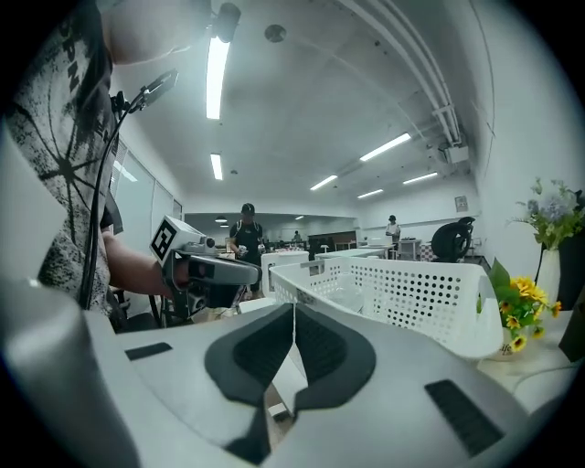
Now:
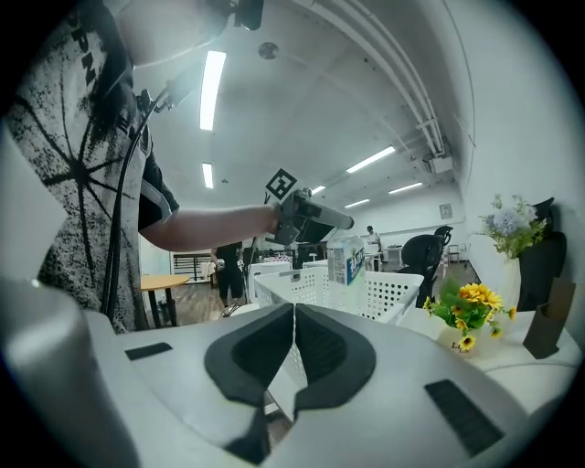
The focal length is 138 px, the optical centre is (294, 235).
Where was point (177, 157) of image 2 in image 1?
[185, 150]
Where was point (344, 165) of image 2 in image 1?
[356, 154]
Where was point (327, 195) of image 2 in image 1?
[339, 184]
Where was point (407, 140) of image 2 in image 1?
[422, 127]
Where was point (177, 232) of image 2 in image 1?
moved
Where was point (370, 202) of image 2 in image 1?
[384, 192]
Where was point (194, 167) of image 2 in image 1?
[202, 158]
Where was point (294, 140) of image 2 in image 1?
[304, 127]
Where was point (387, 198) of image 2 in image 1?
[401, 189]
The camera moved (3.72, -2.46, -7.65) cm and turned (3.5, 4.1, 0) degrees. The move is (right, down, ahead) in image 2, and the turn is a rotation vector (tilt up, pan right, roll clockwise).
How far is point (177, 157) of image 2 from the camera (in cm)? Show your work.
Match in image 1: (185, 150)
Lens distortion: too large to triangulate
Estimated depth ~ 290.2 cm
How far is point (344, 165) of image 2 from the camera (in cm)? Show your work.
Match in image 1: (356, 154)
Lens distortion: too large to triangulate
Estimated depth ~ 416.3 cm
